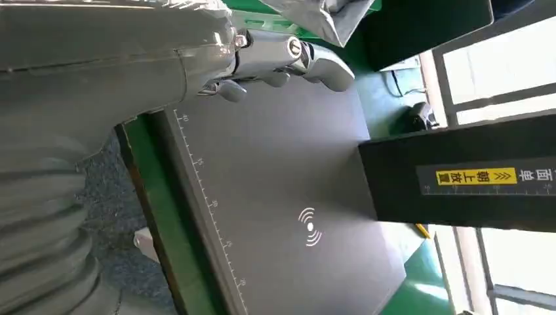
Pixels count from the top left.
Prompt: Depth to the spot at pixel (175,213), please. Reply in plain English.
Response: The image puts the spot at pixel (175,213) at a depth of 0.282 m.

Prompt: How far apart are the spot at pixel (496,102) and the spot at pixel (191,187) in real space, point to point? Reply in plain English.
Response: The distance from the spot at pixel (496,102) to the spot at pixel (191,187) is 2.471 m.

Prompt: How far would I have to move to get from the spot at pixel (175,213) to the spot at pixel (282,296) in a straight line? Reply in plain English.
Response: The distance of the spot at pixel (175,213) from the spot at pixel (282,296) is about 0.153 m.

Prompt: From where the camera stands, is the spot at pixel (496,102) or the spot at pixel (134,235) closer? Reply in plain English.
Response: For the spot at pixel (496,102) versus the spot at pixel (134,235), closer to the camera is the spot at pixel (134,235).

